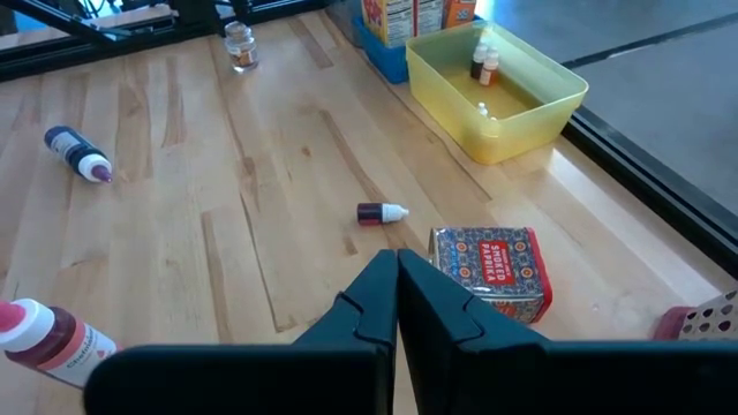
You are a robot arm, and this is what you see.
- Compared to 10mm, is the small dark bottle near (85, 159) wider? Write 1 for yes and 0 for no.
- 1
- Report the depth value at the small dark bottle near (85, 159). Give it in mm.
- Roughly 396mm.
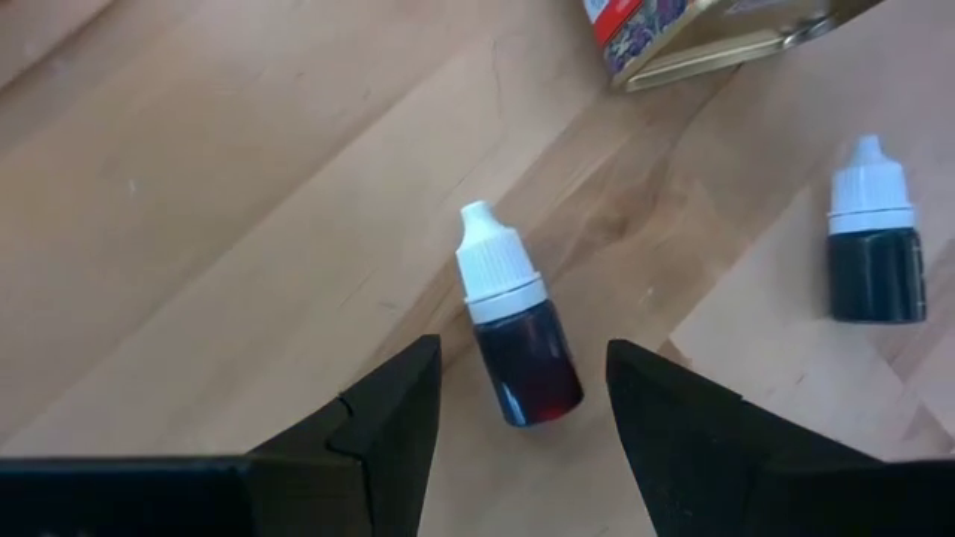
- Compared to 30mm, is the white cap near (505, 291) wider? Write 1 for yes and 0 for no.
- 0
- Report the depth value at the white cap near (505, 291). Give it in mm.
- Roughly 101mm.
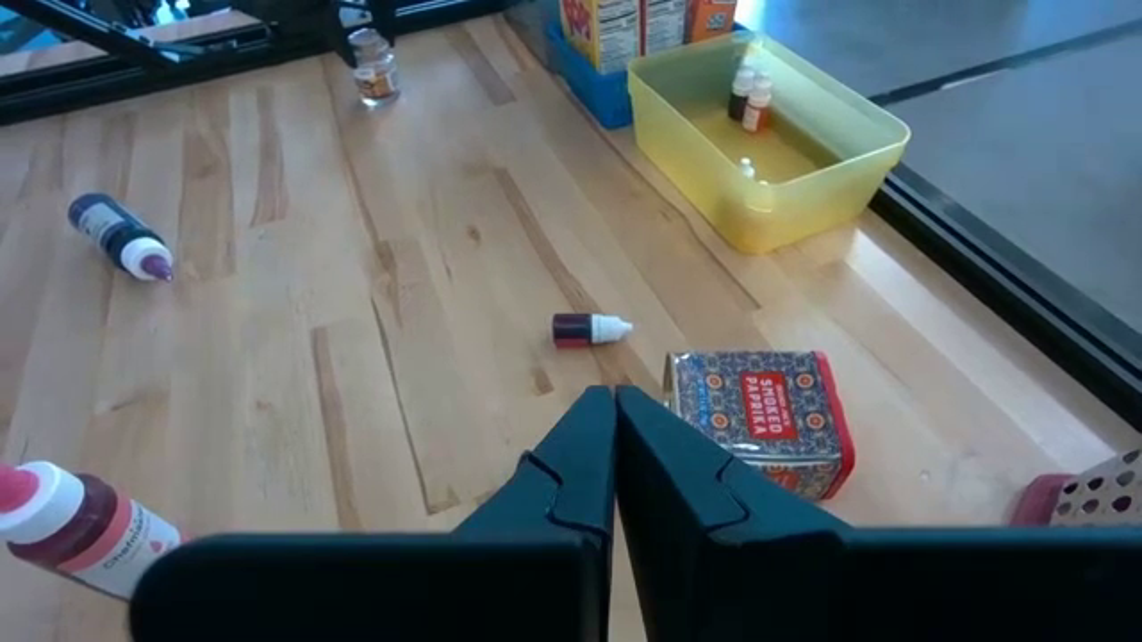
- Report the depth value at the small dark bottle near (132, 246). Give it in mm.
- Roughly 396mm.
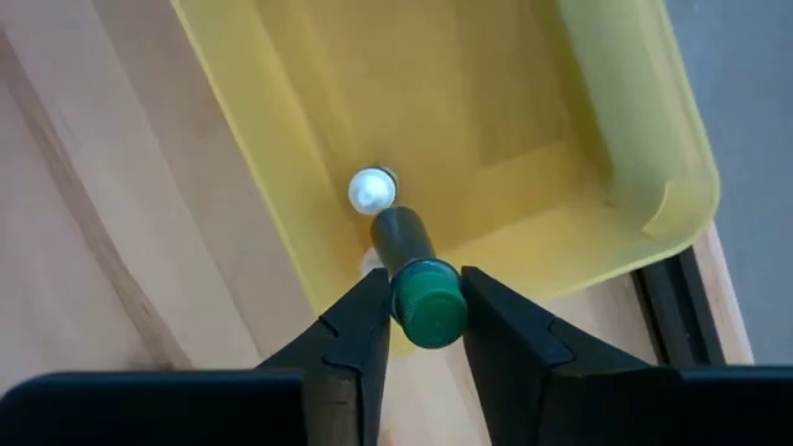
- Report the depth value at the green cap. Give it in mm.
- Roughly 91mm.
